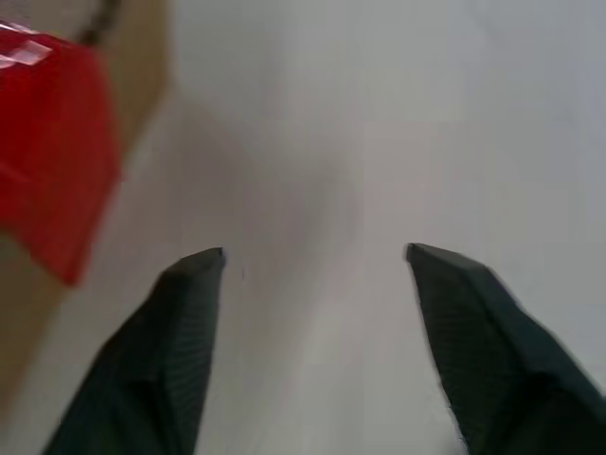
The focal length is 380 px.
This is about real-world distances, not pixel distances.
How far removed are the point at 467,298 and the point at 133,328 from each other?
61mm

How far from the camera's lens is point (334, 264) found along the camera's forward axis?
0.15m

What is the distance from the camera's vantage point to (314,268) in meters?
0.15

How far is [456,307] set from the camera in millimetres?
74

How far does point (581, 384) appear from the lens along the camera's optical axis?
5.6 cm

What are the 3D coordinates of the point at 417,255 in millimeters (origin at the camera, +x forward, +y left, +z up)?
(96, -31, -8)

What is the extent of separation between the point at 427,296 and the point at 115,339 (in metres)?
0.07

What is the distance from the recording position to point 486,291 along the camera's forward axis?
6.8 cm

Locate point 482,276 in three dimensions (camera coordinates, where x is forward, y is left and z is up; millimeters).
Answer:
(72, -36, -10)

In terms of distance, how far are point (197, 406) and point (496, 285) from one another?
6.3 cm

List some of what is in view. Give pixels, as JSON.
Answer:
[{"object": "red tape", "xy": [56, 141]}]

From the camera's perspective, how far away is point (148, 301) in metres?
0.07

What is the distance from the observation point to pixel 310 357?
0.434 feet

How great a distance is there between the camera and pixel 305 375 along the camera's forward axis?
0.13 m
